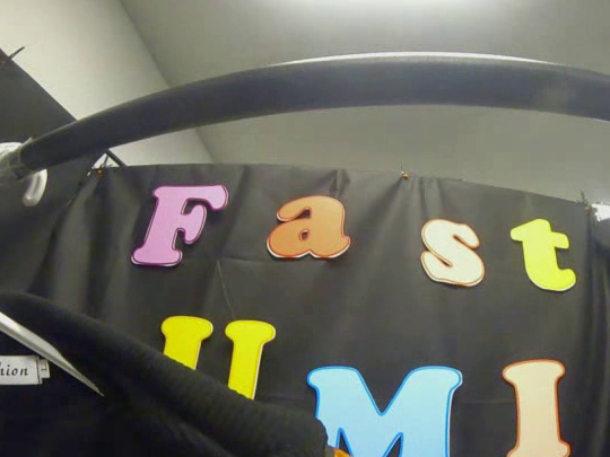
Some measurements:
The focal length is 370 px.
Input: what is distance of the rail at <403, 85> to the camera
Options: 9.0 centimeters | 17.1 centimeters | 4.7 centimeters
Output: 9.0 centimeters
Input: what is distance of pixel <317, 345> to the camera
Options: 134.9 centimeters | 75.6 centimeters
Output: 75.6 centimeters
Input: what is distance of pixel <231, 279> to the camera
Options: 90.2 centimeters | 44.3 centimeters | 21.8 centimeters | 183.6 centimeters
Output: 90.2 centimeters
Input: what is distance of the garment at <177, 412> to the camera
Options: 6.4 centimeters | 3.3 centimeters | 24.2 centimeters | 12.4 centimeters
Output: 12.4 centimeters
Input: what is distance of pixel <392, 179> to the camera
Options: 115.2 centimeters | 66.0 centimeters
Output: 115.2 centimeters
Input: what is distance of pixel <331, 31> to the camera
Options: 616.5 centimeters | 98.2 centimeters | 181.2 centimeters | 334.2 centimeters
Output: 181.2 centimeters
